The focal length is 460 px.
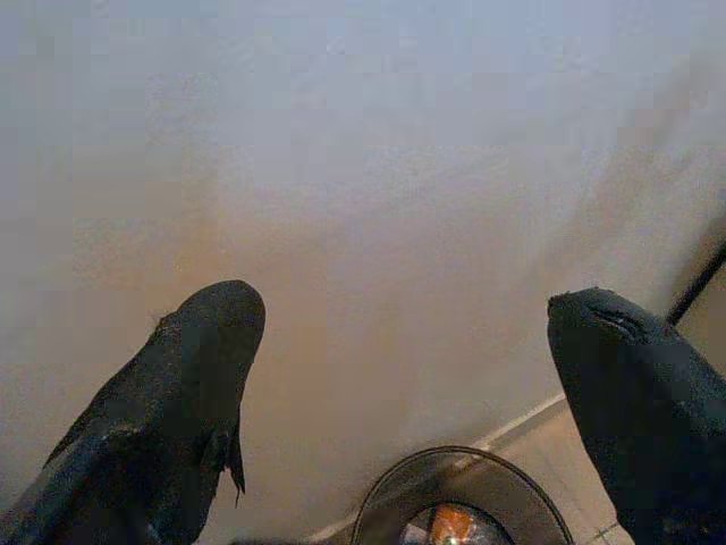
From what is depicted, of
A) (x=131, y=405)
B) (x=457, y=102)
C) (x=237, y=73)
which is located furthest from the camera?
(x=457, y=102)

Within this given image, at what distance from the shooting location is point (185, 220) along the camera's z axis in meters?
0.22

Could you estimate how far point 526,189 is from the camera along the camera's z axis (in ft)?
1.11

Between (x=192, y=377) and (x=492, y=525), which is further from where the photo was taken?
(x=492, y=525)

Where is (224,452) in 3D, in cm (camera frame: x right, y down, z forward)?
(-2.4, 3.1, 7.9)

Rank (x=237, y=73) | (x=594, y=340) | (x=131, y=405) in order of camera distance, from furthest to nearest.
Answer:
(x=237, y=73)
(x=594, y=340)
(x=131, y=405)

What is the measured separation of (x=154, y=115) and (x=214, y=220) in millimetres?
60

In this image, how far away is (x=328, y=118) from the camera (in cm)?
22.4

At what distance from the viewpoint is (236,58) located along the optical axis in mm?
187

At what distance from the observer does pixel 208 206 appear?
0.733ft

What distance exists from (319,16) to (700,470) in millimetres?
195

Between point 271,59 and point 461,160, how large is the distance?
0.14 meters

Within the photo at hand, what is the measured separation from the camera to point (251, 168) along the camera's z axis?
22.1 centimetres

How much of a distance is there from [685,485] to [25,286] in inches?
9.80

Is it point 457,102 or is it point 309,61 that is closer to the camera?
point 309,61

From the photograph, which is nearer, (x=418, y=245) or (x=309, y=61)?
(x=309, y=61)

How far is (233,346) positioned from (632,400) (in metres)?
0.07

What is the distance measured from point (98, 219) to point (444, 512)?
74.1 centimetres

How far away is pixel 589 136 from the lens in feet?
1.08

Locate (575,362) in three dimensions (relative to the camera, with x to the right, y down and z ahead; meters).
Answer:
(0.041, 0.018, 0.091)

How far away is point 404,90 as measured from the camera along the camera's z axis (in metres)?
0.23

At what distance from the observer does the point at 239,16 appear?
17.6cm

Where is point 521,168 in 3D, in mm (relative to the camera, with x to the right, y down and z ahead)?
(107, -71, 319)
